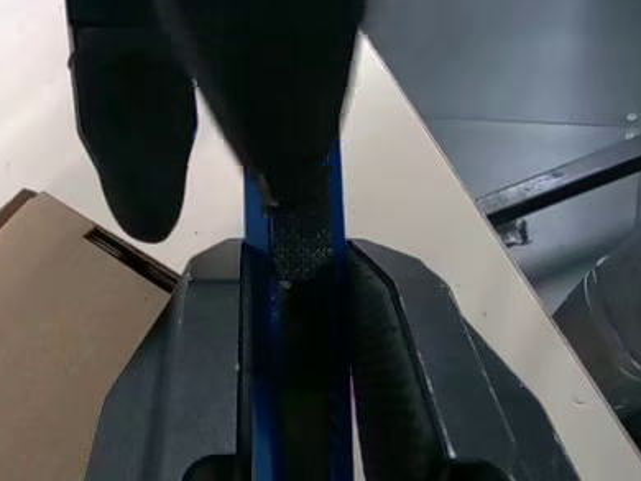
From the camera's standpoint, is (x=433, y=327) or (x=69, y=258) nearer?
(x=433, y=327)

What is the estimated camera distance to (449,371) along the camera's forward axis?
6.8 cm

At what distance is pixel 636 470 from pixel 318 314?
11.0cm

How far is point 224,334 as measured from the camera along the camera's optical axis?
0.228 ft

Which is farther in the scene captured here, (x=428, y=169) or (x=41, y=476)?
(x=428, y=169)

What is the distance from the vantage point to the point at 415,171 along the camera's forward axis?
22.6 cm

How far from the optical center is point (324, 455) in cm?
9.2

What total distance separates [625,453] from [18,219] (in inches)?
6.42

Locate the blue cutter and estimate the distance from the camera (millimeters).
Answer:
(296, 381), 91 millimeters

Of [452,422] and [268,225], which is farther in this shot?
[268,225]

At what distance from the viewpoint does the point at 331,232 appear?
9.2cm

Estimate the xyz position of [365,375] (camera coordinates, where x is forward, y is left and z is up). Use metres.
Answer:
(0.082, -0.005, -0.017)

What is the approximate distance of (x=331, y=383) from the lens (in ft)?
0.30

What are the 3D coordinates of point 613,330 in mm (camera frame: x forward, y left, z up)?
(438, -187, -58)

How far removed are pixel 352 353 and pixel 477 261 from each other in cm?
12.0

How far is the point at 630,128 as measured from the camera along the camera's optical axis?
3.378 ft

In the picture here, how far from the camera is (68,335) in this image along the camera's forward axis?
0.14 m

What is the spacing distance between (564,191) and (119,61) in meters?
0.88
